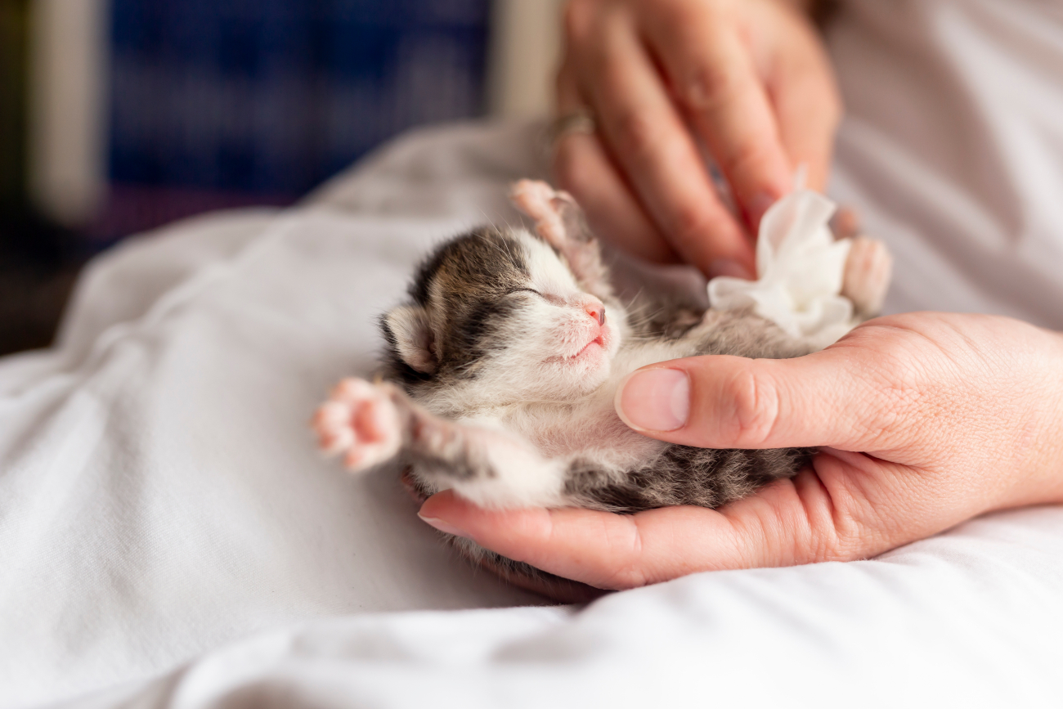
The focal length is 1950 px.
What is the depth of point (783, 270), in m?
0.463
